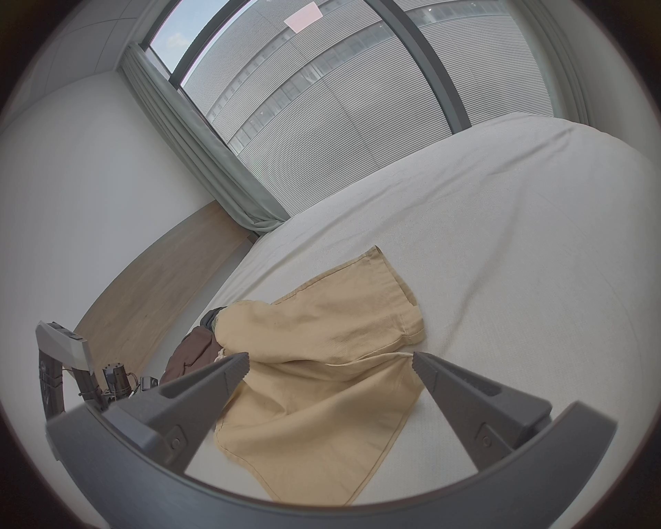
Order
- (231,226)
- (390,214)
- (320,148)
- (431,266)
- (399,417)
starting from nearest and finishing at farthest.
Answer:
(399,417), (431,266), (390,214), (320,148), (231,226)

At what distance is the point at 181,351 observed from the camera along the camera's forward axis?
44.4 cm

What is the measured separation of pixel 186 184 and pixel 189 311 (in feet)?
3.075

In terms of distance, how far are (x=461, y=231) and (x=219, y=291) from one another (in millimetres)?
1098

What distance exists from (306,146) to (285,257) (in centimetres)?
83.2

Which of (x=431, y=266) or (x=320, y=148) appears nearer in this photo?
(x=431, y=266)

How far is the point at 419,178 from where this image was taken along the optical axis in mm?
484

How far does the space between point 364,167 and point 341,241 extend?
0.831 meters

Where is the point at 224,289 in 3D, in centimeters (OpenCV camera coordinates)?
(-56.2, 12.8, 86.5)

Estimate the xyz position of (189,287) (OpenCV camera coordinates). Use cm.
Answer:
(-81.0, 12.6, 86.0)

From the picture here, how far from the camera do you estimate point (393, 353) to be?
0.497 ft

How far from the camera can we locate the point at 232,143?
3.361ft

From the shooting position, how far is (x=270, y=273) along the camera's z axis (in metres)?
0.621

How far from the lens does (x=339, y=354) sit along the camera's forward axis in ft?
0.577

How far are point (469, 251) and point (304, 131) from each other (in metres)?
1.164

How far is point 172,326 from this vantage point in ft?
2.330

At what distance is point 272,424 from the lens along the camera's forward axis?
139 mm

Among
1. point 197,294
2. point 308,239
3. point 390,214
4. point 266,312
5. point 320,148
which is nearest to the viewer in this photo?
point 266,312

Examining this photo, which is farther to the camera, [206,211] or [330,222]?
[206,211]

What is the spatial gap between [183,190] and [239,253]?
646mm

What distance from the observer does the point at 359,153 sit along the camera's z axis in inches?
39.20

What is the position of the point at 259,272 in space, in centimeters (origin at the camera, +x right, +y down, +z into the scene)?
(-28.8, 3.0, 70.1)

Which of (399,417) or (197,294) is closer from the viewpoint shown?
(399,417)
